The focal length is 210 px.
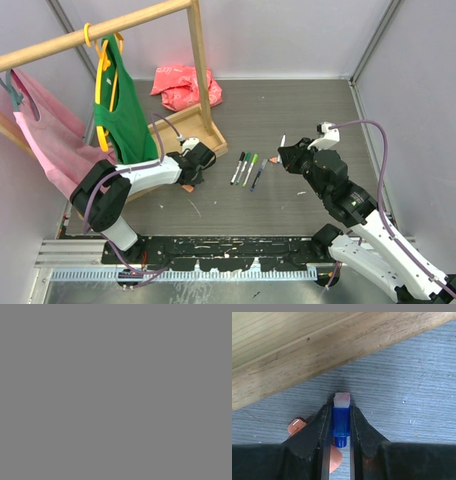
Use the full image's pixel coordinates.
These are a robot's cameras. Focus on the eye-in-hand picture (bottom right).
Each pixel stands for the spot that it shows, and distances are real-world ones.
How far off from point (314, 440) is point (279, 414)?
78 mm

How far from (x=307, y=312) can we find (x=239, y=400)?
2.53 inches

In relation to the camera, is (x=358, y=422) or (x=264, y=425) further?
(x=264, y=425)

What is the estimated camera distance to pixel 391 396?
14.8 centimetres

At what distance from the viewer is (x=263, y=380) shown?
0.294ft

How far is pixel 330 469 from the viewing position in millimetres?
151

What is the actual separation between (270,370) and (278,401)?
6.8cm

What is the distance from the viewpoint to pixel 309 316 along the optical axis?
123 millimetres

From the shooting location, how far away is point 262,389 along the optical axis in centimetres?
9.1

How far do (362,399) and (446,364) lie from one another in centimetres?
6.0

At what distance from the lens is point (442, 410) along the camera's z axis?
15.1cm

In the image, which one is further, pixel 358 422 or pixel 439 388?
pixel 439 388

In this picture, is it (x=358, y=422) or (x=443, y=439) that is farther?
(x=443, y=439)

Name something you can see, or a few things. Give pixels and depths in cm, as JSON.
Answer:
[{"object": "small blue cap", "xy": [340, 424], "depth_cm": 14.1}]

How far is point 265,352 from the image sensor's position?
132mm

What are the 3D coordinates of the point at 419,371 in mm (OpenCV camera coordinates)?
(51, -17, 140)

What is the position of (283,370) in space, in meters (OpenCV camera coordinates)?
(-0.026, -0.011, 0.088)

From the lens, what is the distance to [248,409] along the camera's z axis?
0.155 meters
